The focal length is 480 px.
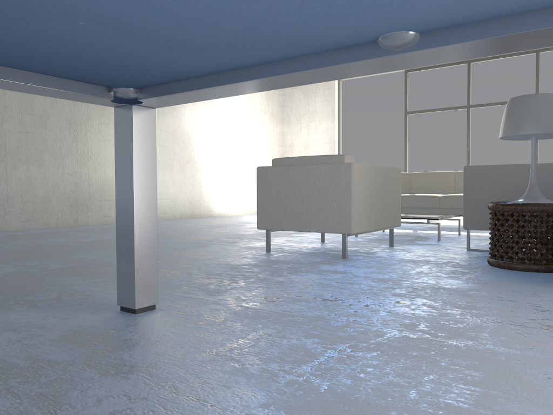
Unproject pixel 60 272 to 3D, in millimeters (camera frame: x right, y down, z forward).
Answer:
(-1134, 342, 2516)

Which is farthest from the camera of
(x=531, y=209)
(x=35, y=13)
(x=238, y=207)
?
(x=238, y=207)

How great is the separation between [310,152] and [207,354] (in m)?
8.05

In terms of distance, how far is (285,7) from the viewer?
0.87 meters

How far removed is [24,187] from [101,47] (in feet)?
16.2

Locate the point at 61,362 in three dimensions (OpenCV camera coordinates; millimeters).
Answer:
(-533, 384, 1189)

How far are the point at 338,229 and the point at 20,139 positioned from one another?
4.13 meters

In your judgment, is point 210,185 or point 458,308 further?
point 210,185

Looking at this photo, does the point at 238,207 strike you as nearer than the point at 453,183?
No

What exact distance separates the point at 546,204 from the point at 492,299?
859 mm

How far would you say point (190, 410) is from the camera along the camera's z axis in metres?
0.92

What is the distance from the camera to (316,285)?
7.02 feet

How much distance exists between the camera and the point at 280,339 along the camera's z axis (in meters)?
1.36

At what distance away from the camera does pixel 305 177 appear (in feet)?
10.2

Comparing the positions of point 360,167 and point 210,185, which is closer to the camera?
point 360,167

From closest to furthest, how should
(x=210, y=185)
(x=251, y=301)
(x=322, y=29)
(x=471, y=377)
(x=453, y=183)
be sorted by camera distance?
(x=322, y=29) < (x=471, y=377) < (x=251, y=301) < (x=453, y=183) < (x=210, y=185)

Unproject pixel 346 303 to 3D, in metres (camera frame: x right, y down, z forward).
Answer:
(0.26, 0.36, 1.79)

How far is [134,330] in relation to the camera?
4.79 feet

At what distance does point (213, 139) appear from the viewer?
25.9ft

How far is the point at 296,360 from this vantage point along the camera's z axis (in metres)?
1.19

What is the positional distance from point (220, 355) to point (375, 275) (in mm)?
1323

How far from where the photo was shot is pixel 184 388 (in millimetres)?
1029

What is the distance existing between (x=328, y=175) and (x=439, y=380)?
2.03 m
